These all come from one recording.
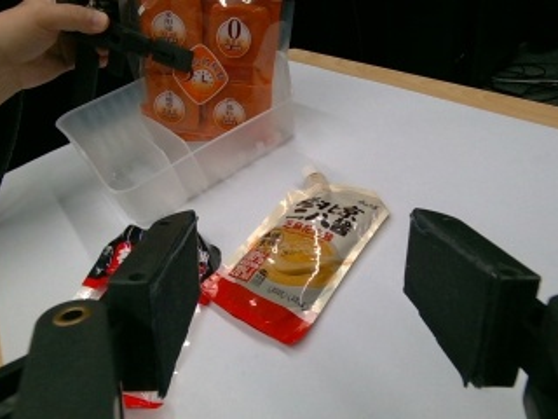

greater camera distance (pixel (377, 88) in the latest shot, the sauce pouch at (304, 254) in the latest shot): pixel (377, 88) in the latest shot
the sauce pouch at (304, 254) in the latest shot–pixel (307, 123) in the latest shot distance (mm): 231
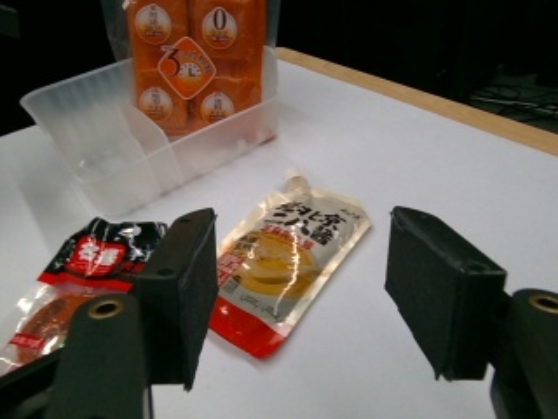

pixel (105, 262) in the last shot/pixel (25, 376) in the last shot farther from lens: pixel (105, 262) in the last shot
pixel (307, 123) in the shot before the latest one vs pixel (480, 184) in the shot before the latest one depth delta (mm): 140
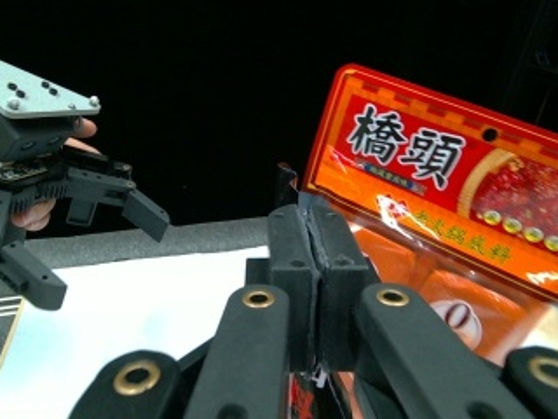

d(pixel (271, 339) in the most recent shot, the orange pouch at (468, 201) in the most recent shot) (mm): 206
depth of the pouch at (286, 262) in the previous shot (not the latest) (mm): 272
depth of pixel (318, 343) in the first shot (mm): 250
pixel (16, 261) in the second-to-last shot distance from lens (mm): 326
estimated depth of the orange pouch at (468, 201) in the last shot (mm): 228
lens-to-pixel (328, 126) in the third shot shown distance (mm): 249
